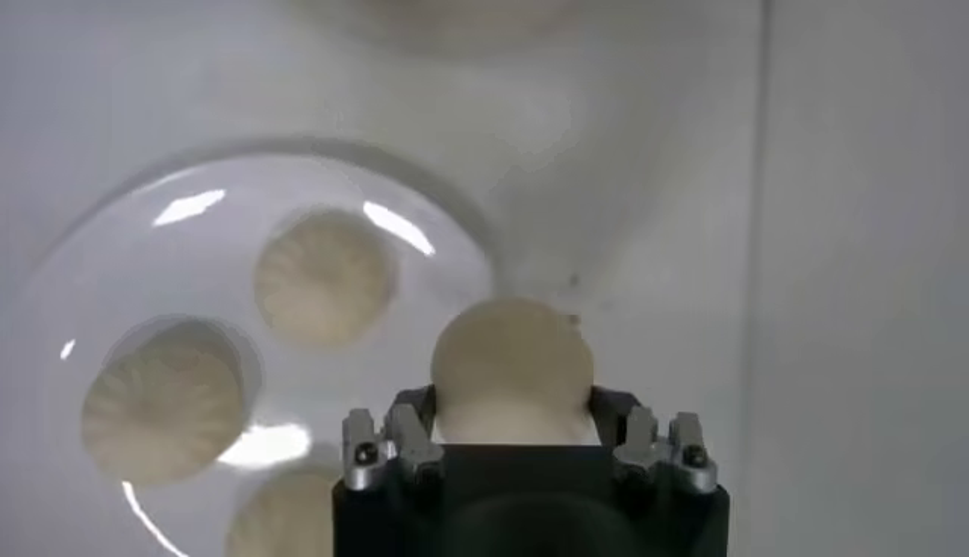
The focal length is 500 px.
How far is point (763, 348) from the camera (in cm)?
44.2
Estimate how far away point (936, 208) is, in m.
0.496
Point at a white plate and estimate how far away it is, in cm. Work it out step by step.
Position in the image: (156, 258)
Edges: (93, 215), (304, 459)
Span in the image = √((304 − 93)² + (459 − 215)²) = 323 px
Real span ≈ 21.9 cm
Distance from the camera = focal length × real span / span in the image = 500 × 21.9 / 323 = 33.9 cm
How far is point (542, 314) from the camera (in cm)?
23.6
